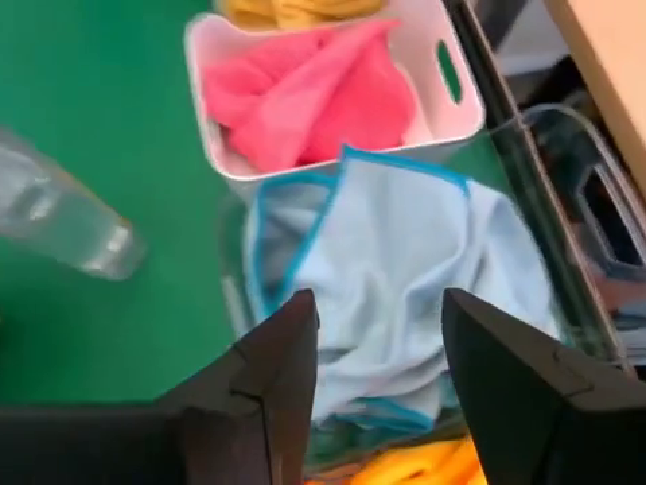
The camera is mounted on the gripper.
> How far is it, along the gripper's heading, from the fingertips to the light blue towel at (385,233)? Tell me briefly.
Around 14 cm forward.
> Which way must you shift to be aligned with the light blue towel at (385,233): left or right? Tell me briefly.
Right for the light blue towel at (385,233).
